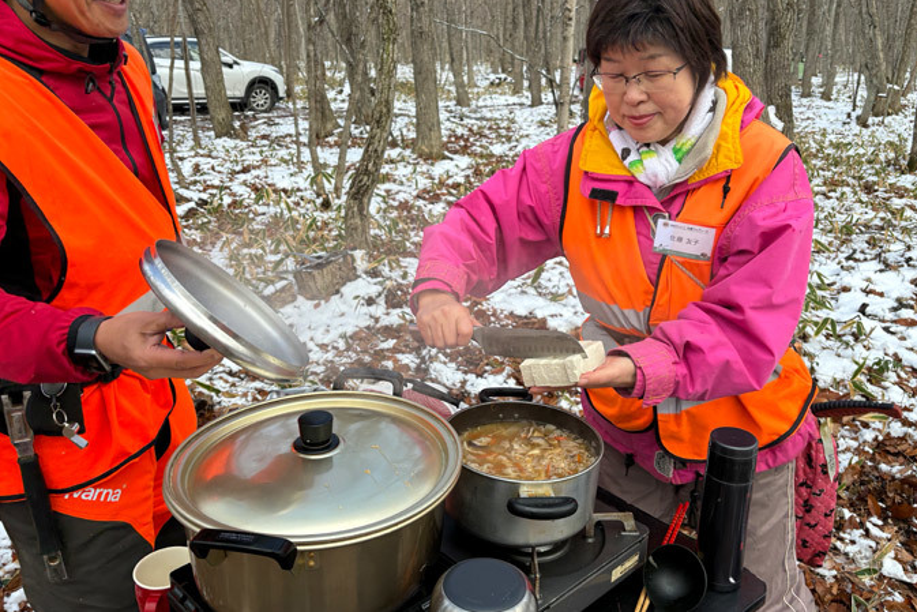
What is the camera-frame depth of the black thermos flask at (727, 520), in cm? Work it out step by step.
Edges: (735, 427), (715, 592)
Actual size parallel to the image plane ~ 39.0 cm
Apparent size = sqrt((735 - 715)**2 + (592 - 427)**2) = 166 px
Focal length ~ 640 px
Depth = focal length * actual size / apparent size = 640 * 39.0 / 166 = 150.4 cm
